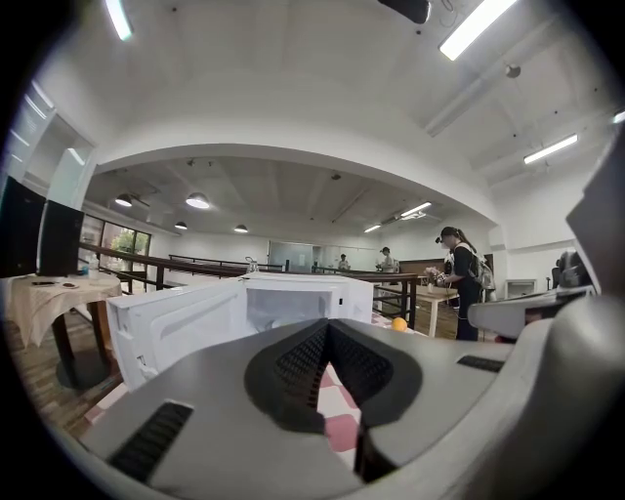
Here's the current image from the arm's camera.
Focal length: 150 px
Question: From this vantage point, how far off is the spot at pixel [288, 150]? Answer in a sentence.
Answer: Its depth is about 129 cm.

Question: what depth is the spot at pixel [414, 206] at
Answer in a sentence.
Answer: It's about 390 cm away.

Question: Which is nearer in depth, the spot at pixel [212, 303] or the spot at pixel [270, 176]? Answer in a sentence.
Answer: The spot at pixel [212, 303] is closer.

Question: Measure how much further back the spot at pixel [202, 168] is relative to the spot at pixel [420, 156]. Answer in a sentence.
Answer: I'd say 81 cm.

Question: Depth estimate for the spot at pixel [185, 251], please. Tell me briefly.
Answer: Looks like 399 cm.

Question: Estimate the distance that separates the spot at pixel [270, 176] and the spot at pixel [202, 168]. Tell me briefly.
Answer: About 156 cm, straight-line.

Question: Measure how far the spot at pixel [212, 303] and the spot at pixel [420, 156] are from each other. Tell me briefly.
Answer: Close to 258 cm.

